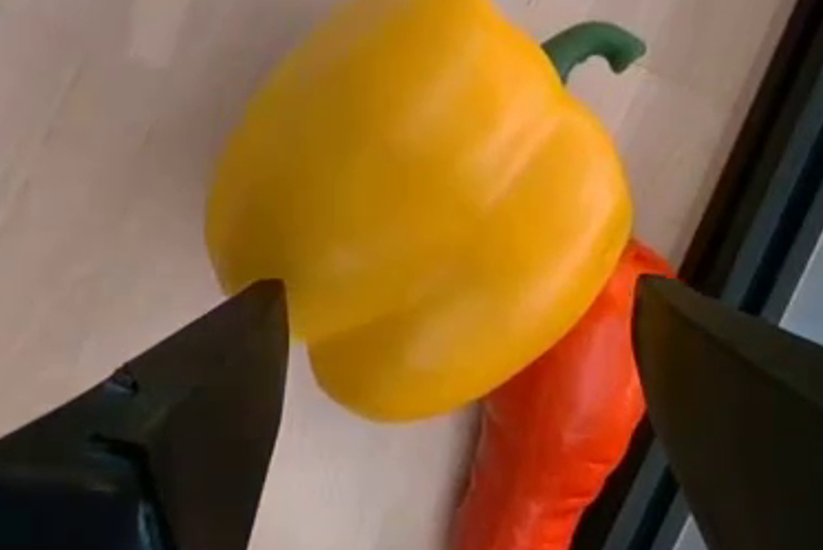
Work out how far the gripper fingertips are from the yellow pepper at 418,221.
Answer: 19 mm
